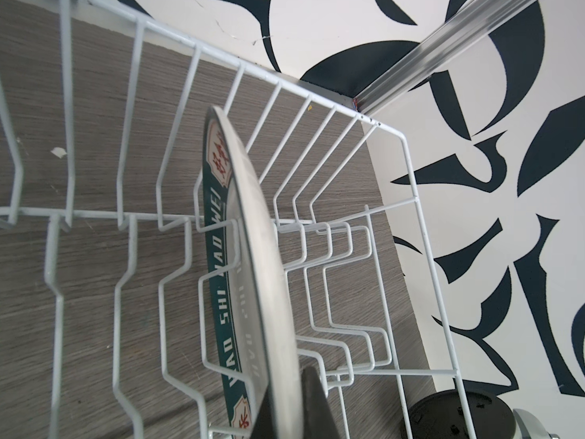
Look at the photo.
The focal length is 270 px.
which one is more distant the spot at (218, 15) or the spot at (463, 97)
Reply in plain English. The spot at (463, 97) is farther.
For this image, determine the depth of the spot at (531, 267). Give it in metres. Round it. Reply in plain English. It's 0.35 meters away.
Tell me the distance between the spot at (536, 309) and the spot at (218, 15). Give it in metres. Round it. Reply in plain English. About 0.52 meters.
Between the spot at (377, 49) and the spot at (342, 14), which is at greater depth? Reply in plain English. The spot at (377, 49) is farther.
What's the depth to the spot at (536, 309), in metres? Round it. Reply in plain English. I'd say 0.35 meters.
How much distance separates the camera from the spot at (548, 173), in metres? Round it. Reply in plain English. It's 0.33 meters away.
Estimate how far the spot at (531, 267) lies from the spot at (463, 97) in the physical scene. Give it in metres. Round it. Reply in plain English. The distance is about 0.25 meters.
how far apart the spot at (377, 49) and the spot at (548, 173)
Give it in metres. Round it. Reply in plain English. 0.28 meters or so.
